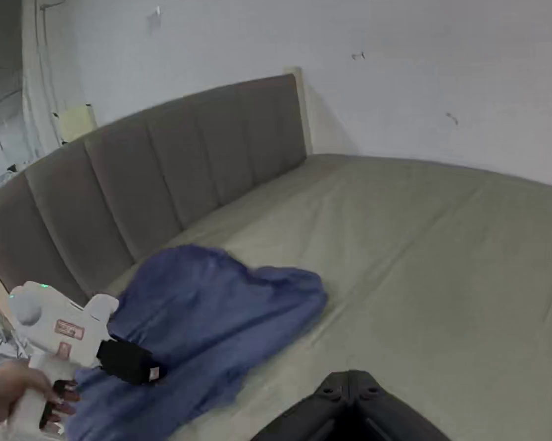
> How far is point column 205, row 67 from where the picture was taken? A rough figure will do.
Approximately 56 inches.
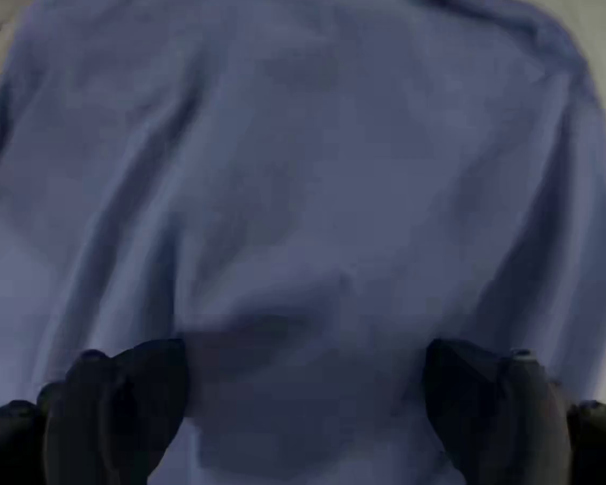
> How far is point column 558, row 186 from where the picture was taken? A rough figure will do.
Approximately 4 inches.
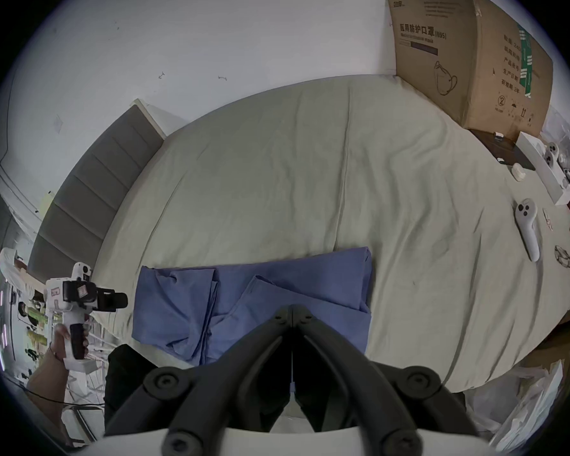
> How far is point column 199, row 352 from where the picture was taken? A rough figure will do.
Approximately 9 inches.
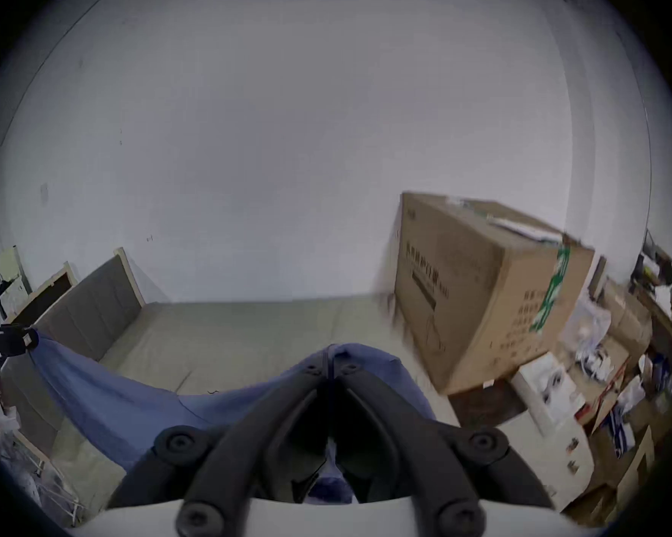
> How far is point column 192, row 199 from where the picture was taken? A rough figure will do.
Approximately 31 inches.
